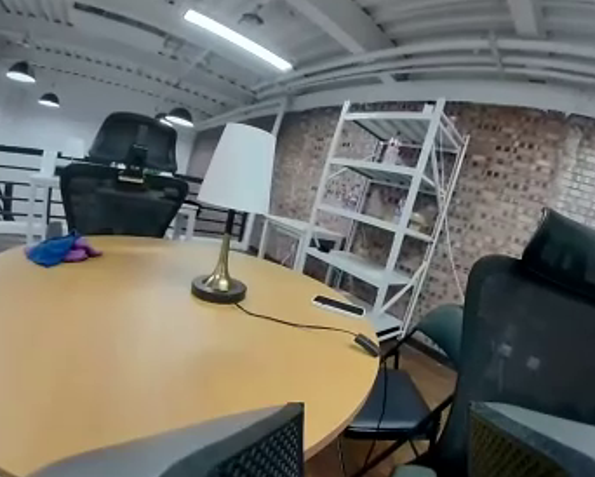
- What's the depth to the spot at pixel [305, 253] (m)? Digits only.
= 2.45
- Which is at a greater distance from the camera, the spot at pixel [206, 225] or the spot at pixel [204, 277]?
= spot at pixel [206, 225]
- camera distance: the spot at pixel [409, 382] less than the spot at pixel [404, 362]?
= yes
